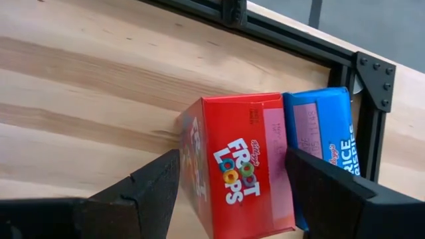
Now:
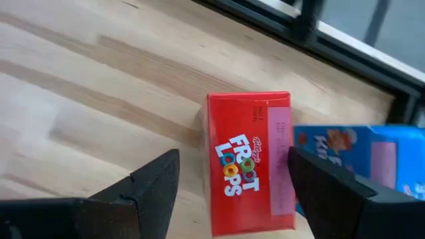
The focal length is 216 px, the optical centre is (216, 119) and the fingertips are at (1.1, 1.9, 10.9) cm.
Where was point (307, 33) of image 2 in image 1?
[236, 14]
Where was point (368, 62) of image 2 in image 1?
[301, 37]
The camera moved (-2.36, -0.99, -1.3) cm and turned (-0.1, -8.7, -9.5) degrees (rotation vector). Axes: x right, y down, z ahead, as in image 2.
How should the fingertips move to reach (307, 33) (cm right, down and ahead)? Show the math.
In image 1: (236, 14)
Lens distortion: small
Without the rotation = (236, 14) rotated by (0.1, 8.7, 9.5) degrees = (288, 18)
Shift in x = 288 - 307 = -19 px
Pixels from centre = 288 - 216 = 72 px
Depth = (focal length * move right - pixels from centre * move ahead) / shift = (216 * (-2.36) - 72 * (-1.3)) / (-19) = (-509.76 - (-93.6)) / (-19) = -416.16 / (-19) = 21.9 cm
Right of the camera = (x - centre x) * depth / focal length = (307 - 216) * 21.9 / 216 = 9.2 cm
Down from the camera = (y - centre y) * depth / focal length = (33 - 119) * 21.9 / 216 = -8.7 cm
Offset = (right, down, depth) - fingertips = (9.2, -8.7, 21.9) - (1.1, 1.9, 10.9) = (8.1, -10.6, 11.0) cm
Between the fingers? no
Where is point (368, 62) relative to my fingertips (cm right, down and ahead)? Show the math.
In image 1: (301, 37)
Lens distortion: small
Without the rotation = (301, 37) rotated by (0.1, 8.7, 9.5) degrees = (356, 49)
Shift in y = 49 - 62 = -13 px
Pixels from centre = 49 - 119 = -70 px
Depth = (focal length * move down - pixels from centre * move ahead) / shift = (216 * (-0.99) - (-70) * (-1.3)) / (-13) = (-213.84 - 91) / (-13) = -304.84 / (-13) = 23.4 cm
Right of the camera: about 16.6 cm
Down from the camera: about -6.4 cm
Offset = (right, down, depth) - fingertips = (16.6, -6.4, 23.4) - (1.1, 1.9, 10.9) = (15.5, -8.3, 12.5) cm
Between the fingers? no
